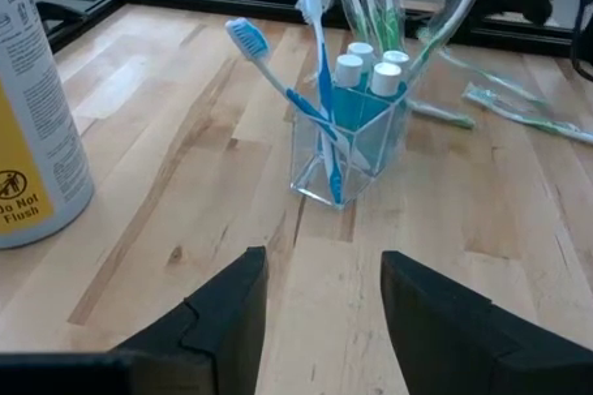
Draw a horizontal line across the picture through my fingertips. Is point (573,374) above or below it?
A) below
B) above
A
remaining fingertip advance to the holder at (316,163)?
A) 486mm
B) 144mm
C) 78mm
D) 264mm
D
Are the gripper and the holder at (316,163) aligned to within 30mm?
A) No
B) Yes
A
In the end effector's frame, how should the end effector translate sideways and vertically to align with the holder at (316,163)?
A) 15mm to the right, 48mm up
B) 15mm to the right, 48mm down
B
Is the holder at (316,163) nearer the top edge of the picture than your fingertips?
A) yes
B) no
A
